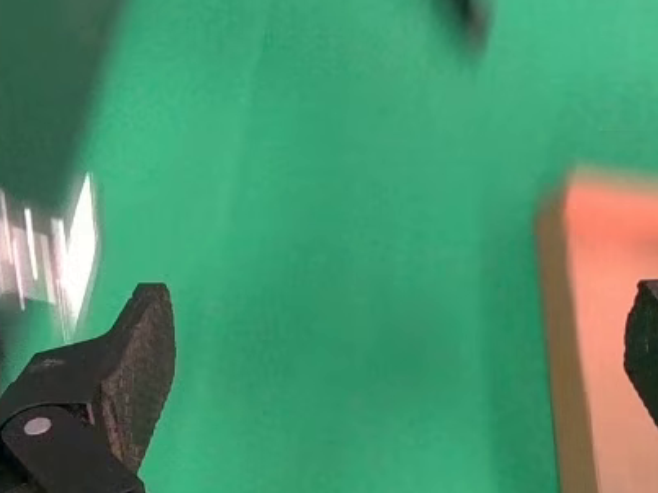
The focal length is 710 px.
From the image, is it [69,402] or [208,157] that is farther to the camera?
[208,157]

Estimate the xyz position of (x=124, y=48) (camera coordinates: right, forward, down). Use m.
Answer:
(-0.133, 0.475, -0.130)

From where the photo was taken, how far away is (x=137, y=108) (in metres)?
0.46

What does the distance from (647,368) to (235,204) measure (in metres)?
0.34

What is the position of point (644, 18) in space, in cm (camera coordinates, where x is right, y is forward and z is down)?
(26.4, 58.8, -19.0)

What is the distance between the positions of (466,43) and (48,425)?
493 mm

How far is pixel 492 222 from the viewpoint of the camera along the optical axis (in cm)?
48.0

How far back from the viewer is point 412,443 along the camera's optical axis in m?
0.41

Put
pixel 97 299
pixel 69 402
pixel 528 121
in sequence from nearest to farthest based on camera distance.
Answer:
pixel 69 402
pixel 97 299
pixel 528 121

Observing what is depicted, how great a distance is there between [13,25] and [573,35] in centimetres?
40.8

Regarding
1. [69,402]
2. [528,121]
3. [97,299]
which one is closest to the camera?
[69,402]

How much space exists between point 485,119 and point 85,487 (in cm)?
46.4

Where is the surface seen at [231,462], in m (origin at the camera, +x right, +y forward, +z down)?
(-0.053, 0.386, 0.118)

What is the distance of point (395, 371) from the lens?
426mm

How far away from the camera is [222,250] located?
0.43m

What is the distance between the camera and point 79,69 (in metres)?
0.46

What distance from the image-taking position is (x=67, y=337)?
39.6 centimetres

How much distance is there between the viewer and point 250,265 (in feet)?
1.42

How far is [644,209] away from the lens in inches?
19.43

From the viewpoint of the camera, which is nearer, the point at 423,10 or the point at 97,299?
the point at 97,299

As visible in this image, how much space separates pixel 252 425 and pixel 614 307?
0.25 meters

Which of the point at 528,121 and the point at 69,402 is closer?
the point at 69,402

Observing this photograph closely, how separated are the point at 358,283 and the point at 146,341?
318 mm
